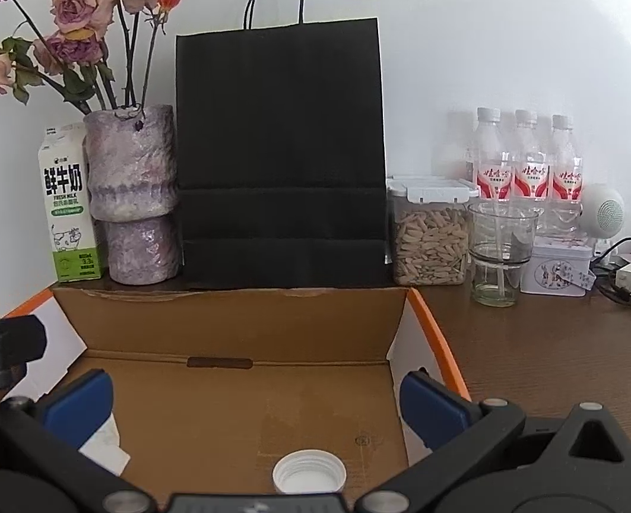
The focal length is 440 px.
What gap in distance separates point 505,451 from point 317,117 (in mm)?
470

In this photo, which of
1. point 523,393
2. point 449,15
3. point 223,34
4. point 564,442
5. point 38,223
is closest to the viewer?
point 564,442

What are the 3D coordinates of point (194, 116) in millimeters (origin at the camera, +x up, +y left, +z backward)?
(175, 146, -512)

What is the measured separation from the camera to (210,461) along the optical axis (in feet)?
0.860

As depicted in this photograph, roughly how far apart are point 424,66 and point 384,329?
0.403 metres

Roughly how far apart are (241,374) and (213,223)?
239mm

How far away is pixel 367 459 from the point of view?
26.6cm

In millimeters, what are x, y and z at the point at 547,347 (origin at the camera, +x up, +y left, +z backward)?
(-88, -236, -394)

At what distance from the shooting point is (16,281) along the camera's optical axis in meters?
0.713

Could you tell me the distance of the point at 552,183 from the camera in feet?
1.870

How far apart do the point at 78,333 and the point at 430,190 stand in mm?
417

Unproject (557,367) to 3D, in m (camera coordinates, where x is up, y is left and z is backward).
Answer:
(-0.100, -0.228, -0.359)

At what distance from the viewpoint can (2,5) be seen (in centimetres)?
55.5

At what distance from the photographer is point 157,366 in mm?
372

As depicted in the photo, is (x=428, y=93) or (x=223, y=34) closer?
(x=223, y=34)

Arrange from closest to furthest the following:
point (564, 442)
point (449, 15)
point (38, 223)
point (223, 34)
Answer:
point (564, 442) < point (223, 34) < point (449, 15) < point (38, 223)

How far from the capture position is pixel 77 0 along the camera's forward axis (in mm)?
370

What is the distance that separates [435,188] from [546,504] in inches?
19.19

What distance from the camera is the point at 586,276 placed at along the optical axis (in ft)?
1.631

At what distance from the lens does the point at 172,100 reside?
1.939 feet

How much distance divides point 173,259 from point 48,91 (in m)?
0.376

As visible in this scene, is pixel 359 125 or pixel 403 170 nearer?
pixel 359 125
